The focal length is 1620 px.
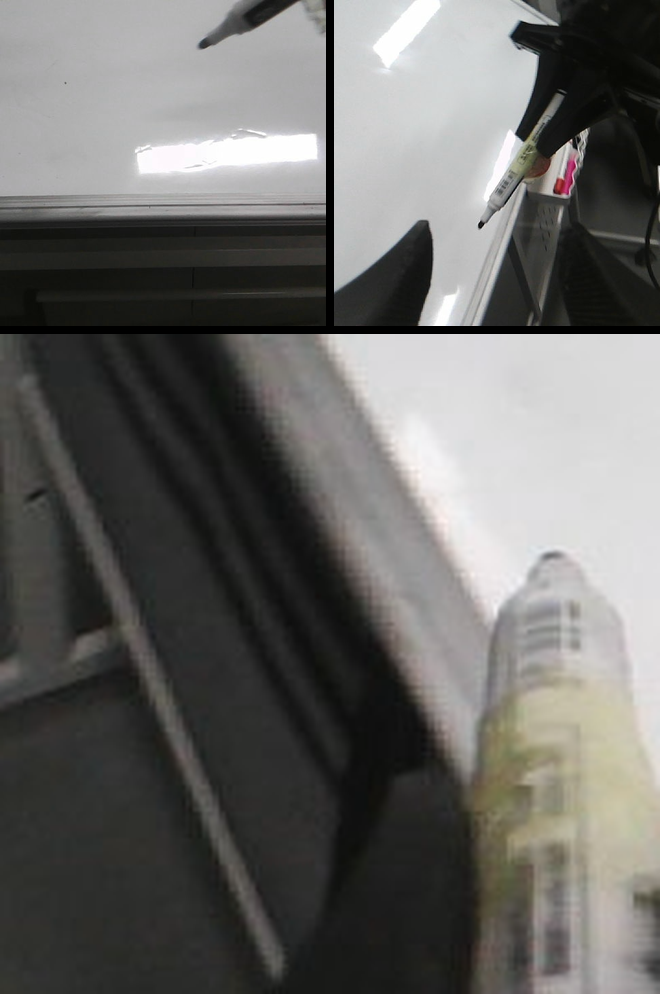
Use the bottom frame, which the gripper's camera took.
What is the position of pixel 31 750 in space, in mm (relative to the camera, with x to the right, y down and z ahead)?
(-206, 57, 1215)

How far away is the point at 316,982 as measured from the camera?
0.089 metres

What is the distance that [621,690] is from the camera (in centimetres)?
12.3

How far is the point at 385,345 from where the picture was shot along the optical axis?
34.1 centimetres

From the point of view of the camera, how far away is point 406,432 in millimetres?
334

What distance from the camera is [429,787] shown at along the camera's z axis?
0.375 ft

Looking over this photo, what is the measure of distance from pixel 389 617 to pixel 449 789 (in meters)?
0.208

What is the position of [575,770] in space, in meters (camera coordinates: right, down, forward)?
(0.017, 0.007, 0.113)

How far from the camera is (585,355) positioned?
0.316 m

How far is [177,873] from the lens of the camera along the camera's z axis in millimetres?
1166

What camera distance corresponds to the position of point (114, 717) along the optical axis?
4.005ft

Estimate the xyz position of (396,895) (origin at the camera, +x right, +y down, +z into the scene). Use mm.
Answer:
(4, 13, 97)

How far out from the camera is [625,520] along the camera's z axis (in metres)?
0.304

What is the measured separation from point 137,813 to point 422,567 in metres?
0.885
